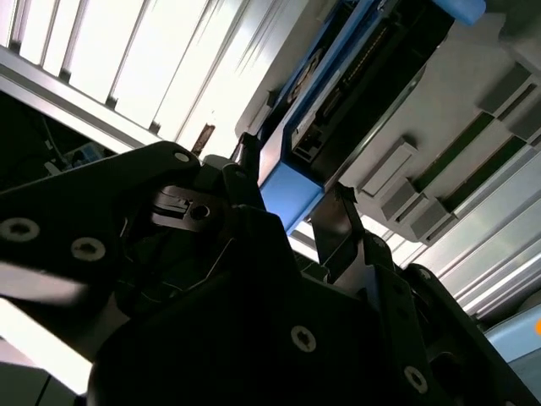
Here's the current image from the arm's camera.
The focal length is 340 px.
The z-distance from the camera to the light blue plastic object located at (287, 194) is 130 mm.
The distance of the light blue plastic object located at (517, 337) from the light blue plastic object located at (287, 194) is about 358 mm.
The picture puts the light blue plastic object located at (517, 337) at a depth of 342 mm.
